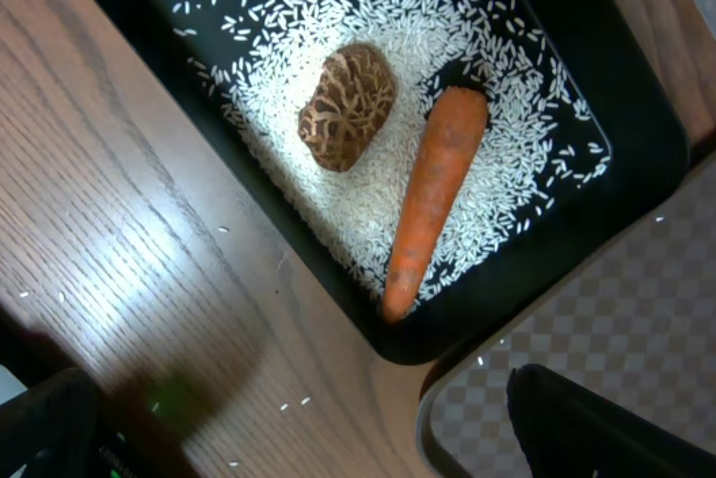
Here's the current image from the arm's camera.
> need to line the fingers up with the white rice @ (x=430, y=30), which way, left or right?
Right.
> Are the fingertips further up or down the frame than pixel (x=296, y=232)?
Down.
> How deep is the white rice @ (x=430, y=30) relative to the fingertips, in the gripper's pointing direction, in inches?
7.5 in.
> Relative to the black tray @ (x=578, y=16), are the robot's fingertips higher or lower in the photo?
Lower.
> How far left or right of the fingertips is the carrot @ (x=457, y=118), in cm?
7.8 cm right.
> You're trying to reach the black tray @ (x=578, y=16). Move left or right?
Right.
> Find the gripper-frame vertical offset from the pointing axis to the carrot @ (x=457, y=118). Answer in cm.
2.7 cm up.
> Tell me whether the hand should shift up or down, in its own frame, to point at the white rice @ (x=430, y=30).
Up.
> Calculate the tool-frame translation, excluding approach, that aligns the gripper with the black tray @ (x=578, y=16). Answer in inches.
5.4 in right, then 2.9 in up.
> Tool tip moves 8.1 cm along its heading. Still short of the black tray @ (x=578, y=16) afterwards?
Yes.
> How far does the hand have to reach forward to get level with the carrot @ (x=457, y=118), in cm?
15.3 cm.
